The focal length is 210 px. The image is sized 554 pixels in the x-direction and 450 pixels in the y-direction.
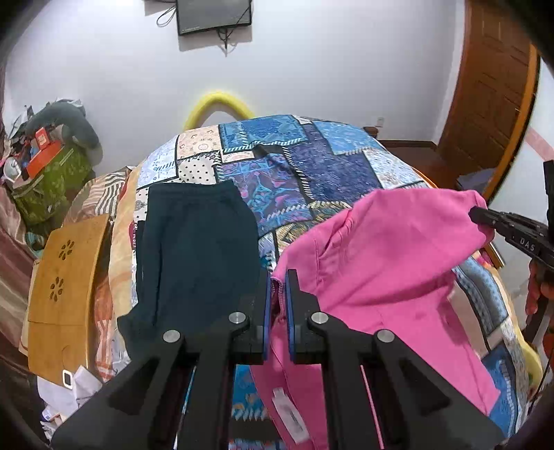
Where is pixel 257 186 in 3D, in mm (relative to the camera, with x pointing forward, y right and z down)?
(513, -50, -90)

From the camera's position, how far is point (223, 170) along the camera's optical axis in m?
0.52

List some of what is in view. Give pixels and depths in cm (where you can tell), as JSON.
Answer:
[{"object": "cluttered green bag", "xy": [51, 183]}, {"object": "patchwork bed", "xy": [312, 166], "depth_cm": 52.9}, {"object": "wooden board", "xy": [65, 291]}, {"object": "wooden door", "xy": [492, 97]}]

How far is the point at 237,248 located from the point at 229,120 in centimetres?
114.4

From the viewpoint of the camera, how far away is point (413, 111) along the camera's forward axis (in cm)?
144.7

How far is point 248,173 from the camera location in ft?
1.71

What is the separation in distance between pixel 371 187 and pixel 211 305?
1.419ft

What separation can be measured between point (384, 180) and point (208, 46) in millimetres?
1136

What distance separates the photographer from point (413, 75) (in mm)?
1163

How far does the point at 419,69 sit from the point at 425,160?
2.820 ft

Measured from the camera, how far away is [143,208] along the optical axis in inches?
16.97

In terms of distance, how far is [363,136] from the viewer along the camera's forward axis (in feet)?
1.93

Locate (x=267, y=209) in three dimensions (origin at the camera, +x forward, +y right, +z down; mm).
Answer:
(431, -21, -27)

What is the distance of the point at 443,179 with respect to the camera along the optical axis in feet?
4.62

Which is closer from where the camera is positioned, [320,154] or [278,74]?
[320,154]

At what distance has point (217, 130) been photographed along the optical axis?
0.57m

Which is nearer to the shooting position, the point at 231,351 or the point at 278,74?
the point at 231,351

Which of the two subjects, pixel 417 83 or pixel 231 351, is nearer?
pixel 231 351
